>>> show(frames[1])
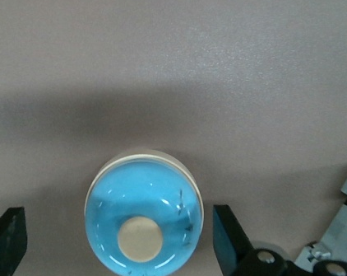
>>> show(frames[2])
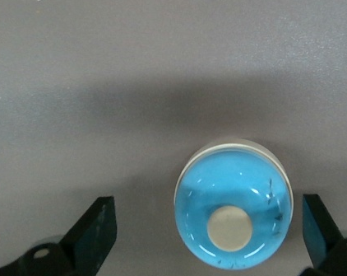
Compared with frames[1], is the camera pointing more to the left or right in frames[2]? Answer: left
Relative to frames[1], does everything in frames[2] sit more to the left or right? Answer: right
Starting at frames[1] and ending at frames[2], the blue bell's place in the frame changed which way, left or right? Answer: right
